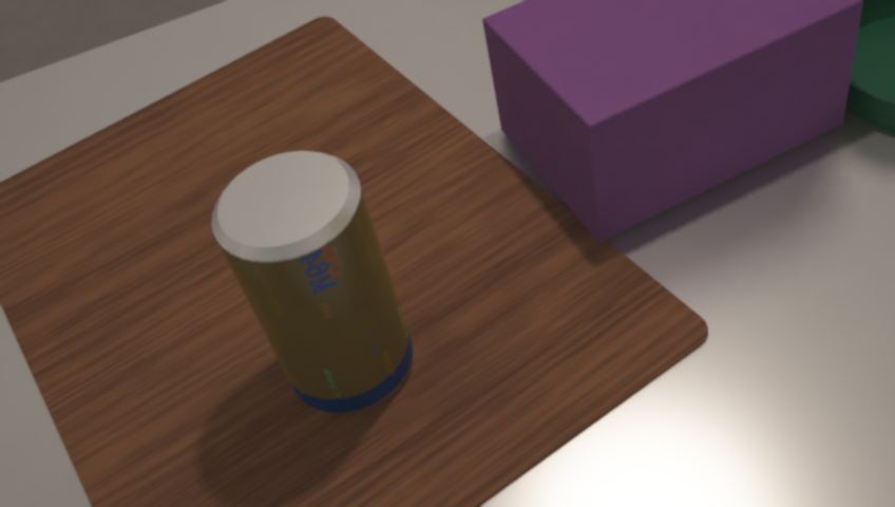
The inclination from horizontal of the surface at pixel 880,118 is 75°.
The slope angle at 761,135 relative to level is 90°.
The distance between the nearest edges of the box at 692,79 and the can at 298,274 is 116 mm.
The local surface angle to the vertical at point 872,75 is 90°.
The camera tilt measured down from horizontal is 46°.
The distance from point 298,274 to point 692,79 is 220 mm.
